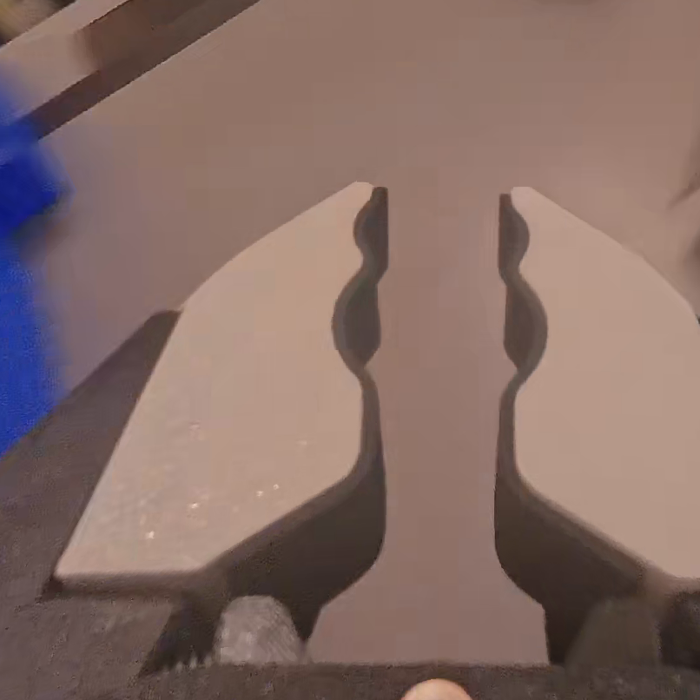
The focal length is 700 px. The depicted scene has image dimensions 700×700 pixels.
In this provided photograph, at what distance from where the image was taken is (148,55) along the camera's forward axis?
539 mm

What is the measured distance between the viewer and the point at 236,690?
0.186ft

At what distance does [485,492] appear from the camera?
0.261 m

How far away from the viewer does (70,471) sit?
7.9cm

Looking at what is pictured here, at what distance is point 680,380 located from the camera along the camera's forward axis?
8.1 cm

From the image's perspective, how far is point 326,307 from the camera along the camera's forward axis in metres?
0.096

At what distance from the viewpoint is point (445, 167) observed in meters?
0.349

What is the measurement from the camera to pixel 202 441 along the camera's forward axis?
0.080 meters

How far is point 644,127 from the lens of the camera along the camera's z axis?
1.001 feet
